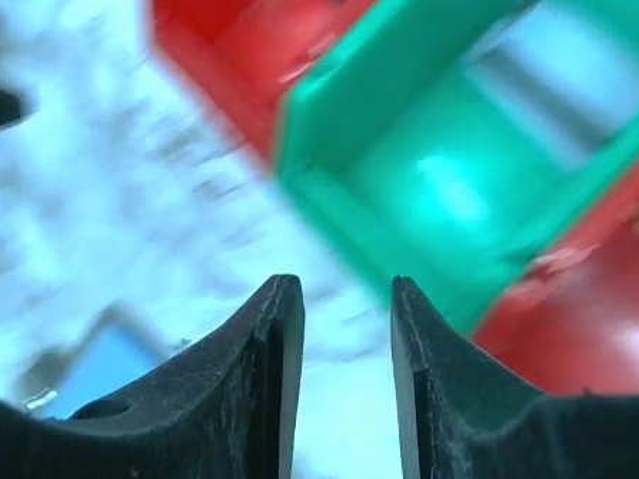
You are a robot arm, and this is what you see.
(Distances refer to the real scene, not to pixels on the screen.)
From the spot at (433, 235) to the spot at (578, 310) it is 0.08m.
Of the spot at (578, 310) and the spot at (160, 411), the more distant from the viewpoint is the spot at (578, 310).
The vector from the spot at (232, 283) to the spot at (160, 411) has a length of 0.27m.
Ranking the spot at (622, 239) and the spot at (206, 117) by depth, the farther comes out as the spot at (206, 117).
Going straight from the spot at (206, 117) to the spot at (622, 239) covers 0.24m.
Measured from the camera, the farther of the spot at (433, 235) and the spot at (157, 186) is the spot at (157, 186).
